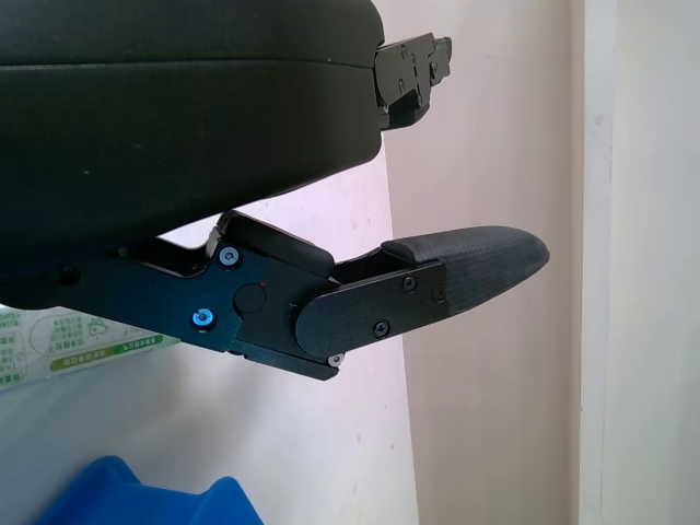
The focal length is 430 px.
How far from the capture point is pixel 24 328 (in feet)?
0.451

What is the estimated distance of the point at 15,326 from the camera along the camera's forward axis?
0.444 ft

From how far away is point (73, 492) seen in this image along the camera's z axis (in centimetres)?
16.4

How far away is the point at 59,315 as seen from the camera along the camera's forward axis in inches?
5.80

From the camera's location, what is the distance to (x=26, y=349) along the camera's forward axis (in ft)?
0.454

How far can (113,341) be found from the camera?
166mm

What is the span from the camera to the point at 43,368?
143 millimetres
